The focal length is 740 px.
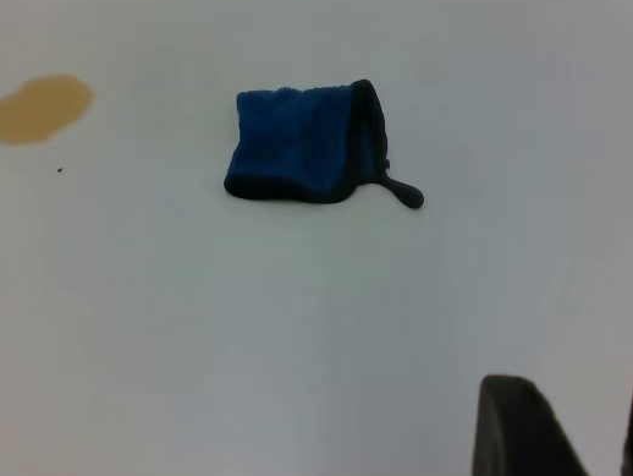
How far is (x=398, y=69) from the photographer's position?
2.092 feet

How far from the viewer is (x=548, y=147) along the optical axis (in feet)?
1.949

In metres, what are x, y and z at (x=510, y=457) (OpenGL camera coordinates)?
(0.025, -0.028, -0.097)

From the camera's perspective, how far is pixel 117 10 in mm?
672

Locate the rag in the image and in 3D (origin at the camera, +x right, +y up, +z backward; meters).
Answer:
[306, 143], at (-0.008, 0.073, -0.575)

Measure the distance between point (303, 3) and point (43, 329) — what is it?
37.2 cm

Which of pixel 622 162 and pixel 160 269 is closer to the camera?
pixel 160 269

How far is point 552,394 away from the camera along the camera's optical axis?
0.486 meters

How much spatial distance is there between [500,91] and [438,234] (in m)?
0.155

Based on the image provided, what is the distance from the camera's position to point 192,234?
1.794 ft

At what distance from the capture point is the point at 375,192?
0.569 m

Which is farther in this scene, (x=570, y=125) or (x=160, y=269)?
(x=570, y=125)

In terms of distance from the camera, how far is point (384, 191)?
1.869 ft

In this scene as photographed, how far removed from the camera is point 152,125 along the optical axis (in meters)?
0.602

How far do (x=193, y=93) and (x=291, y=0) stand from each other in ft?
0.459

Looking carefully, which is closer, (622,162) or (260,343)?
(260,343)

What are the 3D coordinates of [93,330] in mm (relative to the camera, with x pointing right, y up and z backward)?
(-152, -64, -505)

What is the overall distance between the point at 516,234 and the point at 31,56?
17.05 inches
